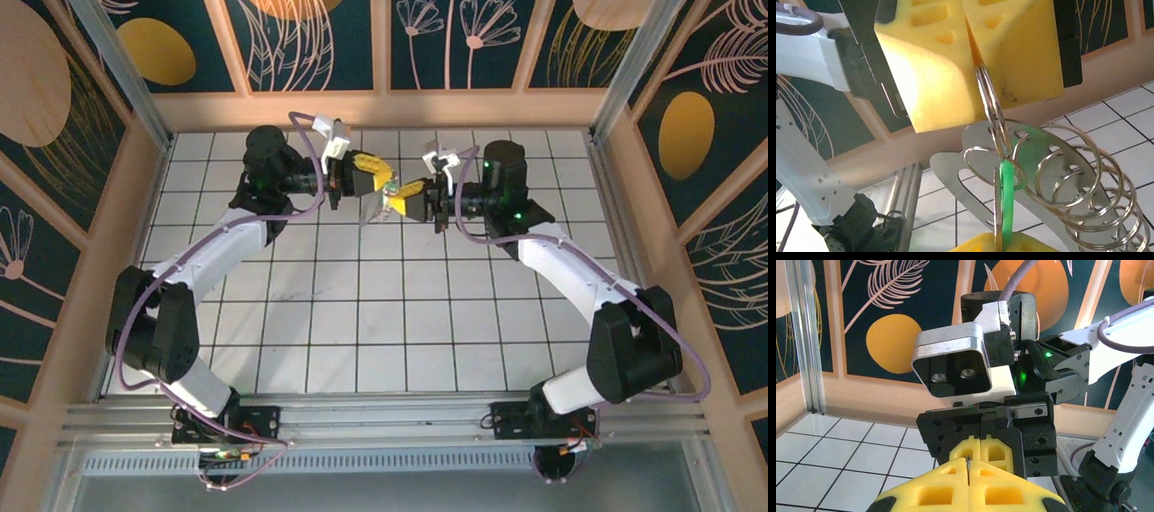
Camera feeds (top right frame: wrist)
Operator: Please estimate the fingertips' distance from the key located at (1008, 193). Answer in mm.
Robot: 24
